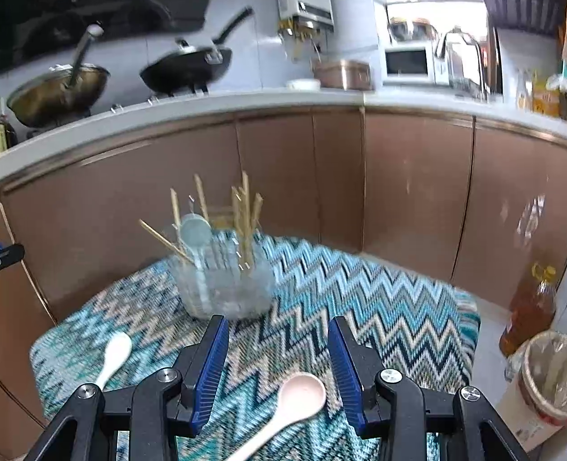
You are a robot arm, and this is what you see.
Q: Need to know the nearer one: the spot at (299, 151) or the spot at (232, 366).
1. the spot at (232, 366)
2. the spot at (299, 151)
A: 1
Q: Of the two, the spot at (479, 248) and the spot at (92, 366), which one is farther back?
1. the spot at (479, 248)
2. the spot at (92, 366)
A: 1
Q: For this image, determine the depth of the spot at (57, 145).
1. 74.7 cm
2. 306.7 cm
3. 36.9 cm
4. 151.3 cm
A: 3
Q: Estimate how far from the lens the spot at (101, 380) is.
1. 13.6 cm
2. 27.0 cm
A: 2
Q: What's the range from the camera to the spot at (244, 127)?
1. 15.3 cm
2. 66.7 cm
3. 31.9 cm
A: 2
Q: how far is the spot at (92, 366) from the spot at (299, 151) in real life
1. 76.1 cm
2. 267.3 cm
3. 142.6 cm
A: 1
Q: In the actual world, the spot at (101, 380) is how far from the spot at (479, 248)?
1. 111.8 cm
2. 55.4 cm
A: 1
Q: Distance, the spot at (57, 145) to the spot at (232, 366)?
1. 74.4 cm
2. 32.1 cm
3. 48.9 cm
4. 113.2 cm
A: 3
